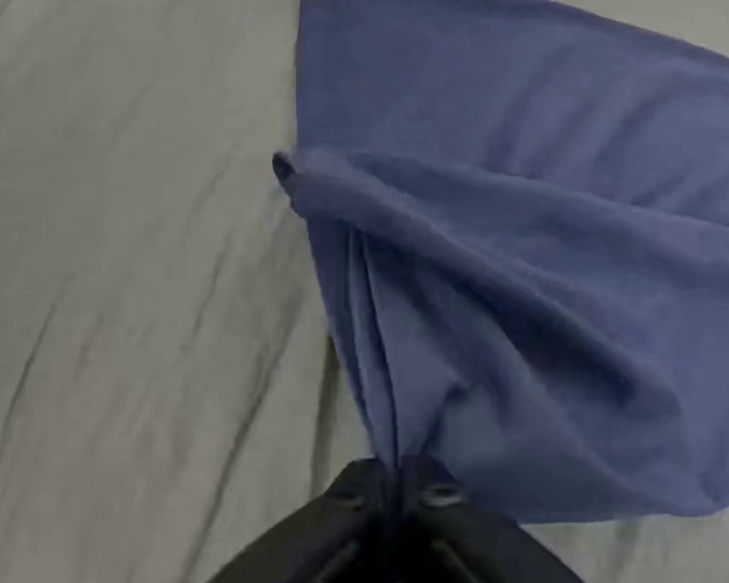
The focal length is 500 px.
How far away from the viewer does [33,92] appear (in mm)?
196

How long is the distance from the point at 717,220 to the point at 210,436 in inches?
11.72

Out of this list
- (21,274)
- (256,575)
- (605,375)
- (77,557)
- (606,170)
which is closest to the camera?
(256,575)

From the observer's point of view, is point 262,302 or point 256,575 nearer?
point 256,575

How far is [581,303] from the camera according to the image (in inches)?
8.28

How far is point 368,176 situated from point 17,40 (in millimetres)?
208

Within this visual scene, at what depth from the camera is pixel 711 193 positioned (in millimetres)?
263

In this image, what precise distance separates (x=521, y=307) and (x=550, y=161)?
0.296 feet

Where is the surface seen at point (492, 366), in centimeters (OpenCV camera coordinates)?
(5.0, 3.0, 19.1)

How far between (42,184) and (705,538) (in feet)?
1.122

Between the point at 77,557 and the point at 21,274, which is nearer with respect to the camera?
the point at 77,557

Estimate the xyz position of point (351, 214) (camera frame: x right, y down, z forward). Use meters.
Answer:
(-0.005, -0.030, 0.193)

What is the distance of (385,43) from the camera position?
0.249 metres

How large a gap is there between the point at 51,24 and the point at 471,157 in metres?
0.238

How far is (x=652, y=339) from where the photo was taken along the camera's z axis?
0.218 m

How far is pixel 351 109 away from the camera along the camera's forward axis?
22.7cm

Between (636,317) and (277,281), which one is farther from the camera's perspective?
(636,317)

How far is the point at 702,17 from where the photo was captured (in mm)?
374

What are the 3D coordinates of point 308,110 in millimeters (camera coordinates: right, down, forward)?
(-27, -84, 221)

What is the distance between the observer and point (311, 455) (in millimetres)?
166

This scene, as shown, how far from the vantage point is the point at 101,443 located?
153 millimetres

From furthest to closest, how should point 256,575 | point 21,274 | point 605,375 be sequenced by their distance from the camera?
point 605,375, point 21,274, point 256,575

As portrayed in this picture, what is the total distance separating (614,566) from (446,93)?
240 mm
